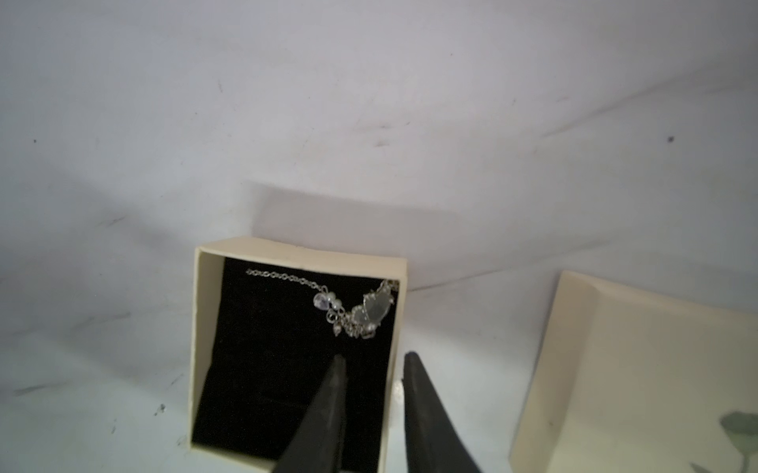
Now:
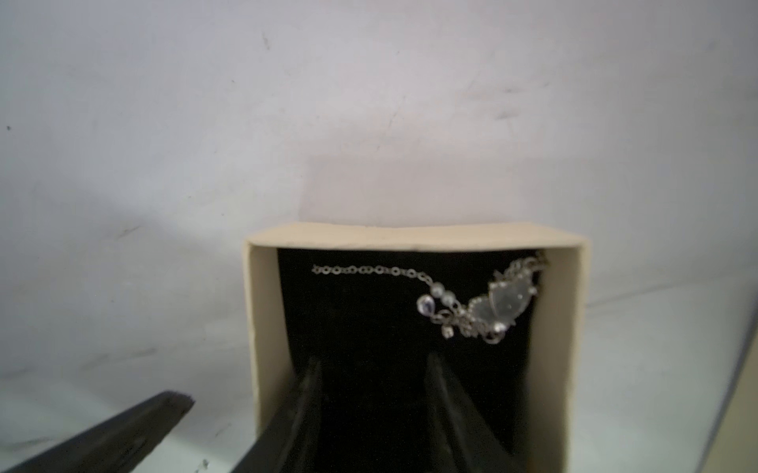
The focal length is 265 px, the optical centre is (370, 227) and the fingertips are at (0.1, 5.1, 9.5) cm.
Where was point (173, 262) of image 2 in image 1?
[147, 246]
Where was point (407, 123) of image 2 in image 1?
[314, 148]
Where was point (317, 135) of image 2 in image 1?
[252, 154]
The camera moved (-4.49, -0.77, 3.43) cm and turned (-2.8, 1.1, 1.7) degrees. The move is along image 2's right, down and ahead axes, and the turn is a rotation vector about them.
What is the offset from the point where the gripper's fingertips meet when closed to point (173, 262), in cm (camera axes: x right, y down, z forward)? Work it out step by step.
Match in image 1: (147, 246)
Lens distortion: small
Corrected for the turn = (147, 246) rotated by (2.8, -1.1, -1.7) degrees = (139, 240)
Parallax in x = 139 − 173 = -34 px
Pixels from centre = 139 − 370 = -231 px
Depth = (focal length × move right − pixels from centre × move ahead) / parallax = (265 × (-4.49) − (-231) × 3.43) / (-34) = (-1189.85 − (-792.33)) / (-34) = -397.52 / (-34) = 11.7 cm
Right of the camera = (x − centre x) × depth / focal length = (173 − 370) × 11.7 / 265 = -8.7 cm
Down from the camera = (y − centre y) × depth / focal length = (262 − 227) × 11.7 / 265 = 1.5 cm
From the fingertips = (right, down, depth) − fingertips = (-8.7, 1.5, 11.7) − (0.1, 5.1, 9.5) = (-8.8, -3.6, 2.2) cm
Would closing now pinch that exact spot? no
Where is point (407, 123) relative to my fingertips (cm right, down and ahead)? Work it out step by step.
Match in image 1: (314, 148)
Lens distortion: small
Corrected for the turn = (314, 148) rotated by (2.8, -1.1, -1.7) degrees = (305, 135)
Parallax in x = 305 − 407 = -102 px
Pixels from centre = 305 − 370 = -65 px
Depth = (focal length × move right − pixels from centre × move ahead) / parallax = (265 × (-4.49) − (-65) × 3.43) / (-102) = (-1189.85 − (-222.95)) / (-102) = -966.9 / (-102) = 9.5 cm
Right of the camera ≈ 1.3 cm
Down from the camera ≈ -3.4 cm
From the fingertips = (right, down, depth) − fingertips = (1.3, -3.4, 9.5) − (0.1, 5.1, 9.5) = (1.2, -8.5, 0.0) cm
Would closing now pinch that exact spot? no
